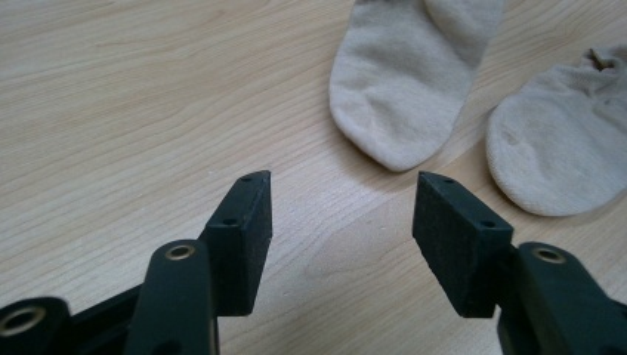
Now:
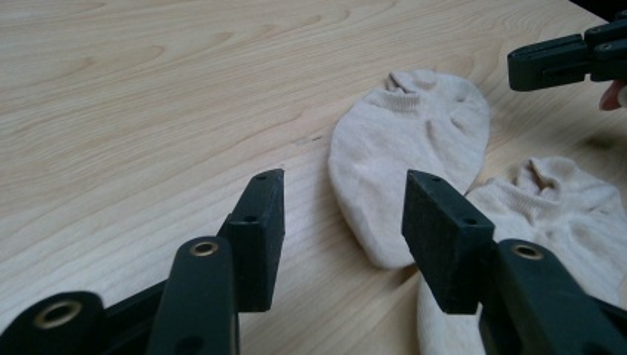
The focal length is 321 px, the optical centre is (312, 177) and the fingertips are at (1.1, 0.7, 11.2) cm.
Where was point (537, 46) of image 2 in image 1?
out of view
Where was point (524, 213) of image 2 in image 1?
[582, 89]
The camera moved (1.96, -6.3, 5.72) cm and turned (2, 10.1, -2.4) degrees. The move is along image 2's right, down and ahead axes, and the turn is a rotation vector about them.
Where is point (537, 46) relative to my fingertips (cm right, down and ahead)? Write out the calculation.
Same point in image 1: out of view, so can't triangulate
Depth by eye ≈ 20.6 cm
Right of the camera ≈ 14.6 cm
Down from the camera ≈ -8.5 cm
Offset = (right, down, depth) - fingertips = (14.6, -8.5, 20.6) - (1.1, 0.7, 11.2) = (13.5, -9.2, 9.4) cm
Between the fingers? no
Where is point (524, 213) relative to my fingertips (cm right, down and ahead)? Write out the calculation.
Same point in image 1: (582, 89)
Lens distortion: small
Without the rotation = (582, 89) rotated by (-2, -10.1, 2.4) degrees = (498, 119)
Disparity in y = 119 - 213 = -94 px
Pixels from centre = 119 - 177 = -58 px
Depth = (focal length * move down - pixels from centre * move ahead) / disparity = (321 * (-6.3) - (-58) * 5.72) / (-94) = (-2022.3 - (-331.76)) / (-94) = -1690.54 / (-94) = 18.0 cm
Right of the camera = (x - centre x) * depth / focal length = (524 - 312) * 18.0 / 321 = 11.9 cm
Down from the camera = (y - centre y) * depth / focal length = (213 - 177) * 18.0 / 321 = 2.0 cm
Offset = (right, down, depth) - fingertips = (11.9, 2.0, 18.0) - (1.1, 0.7, 11.2) = (10.8, 1.3, 6.8) cm
Between the fingers? no
